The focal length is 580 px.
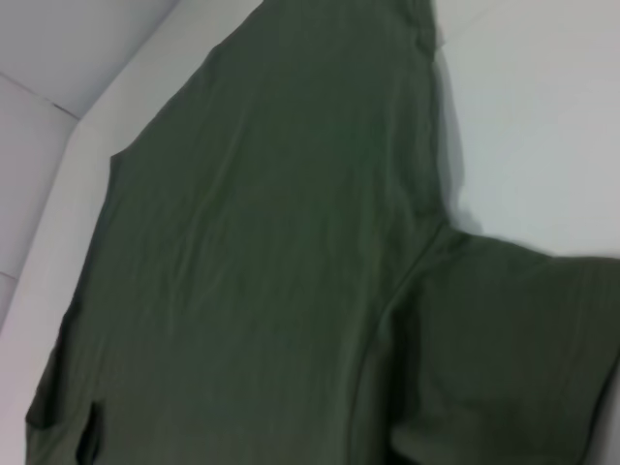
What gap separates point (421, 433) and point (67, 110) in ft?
3.694

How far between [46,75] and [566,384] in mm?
1136

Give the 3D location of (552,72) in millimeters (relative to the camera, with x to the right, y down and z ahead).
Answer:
(117, -80, 291)

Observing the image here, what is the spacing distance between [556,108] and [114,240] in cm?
53.3

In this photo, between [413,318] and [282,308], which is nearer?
[413,318]

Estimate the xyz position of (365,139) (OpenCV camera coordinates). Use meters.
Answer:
(0.033, -0.062, 0.379)

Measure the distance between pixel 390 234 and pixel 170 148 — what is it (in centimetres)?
42.6

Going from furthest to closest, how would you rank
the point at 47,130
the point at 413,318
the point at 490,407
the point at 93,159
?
the point at 47,130 → the point at 93,159 → the point at 413,318 → the point at 490,407

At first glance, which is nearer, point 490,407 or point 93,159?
point 490,407

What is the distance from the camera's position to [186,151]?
2.068ft

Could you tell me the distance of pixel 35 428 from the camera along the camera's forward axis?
577mm

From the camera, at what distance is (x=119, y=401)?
0.480m

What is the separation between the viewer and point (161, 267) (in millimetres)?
541

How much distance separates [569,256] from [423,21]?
0.218 meters

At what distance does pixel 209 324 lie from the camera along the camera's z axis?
424 millimetres

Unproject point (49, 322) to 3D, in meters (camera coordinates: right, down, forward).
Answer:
(-0.334, 0.109, 0.745)

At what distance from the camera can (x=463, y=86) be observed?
1.104 ft

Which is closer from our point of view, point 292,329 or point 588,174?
point 588,174

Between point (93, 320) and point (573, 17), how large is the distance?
0.518 meters

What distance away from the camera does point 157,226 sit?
0.595 metres

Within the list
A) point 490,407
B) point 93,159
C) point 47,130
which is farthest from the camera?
point 47,130

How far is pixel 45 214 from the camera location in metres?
1.050

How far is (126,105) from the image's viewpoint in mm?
946
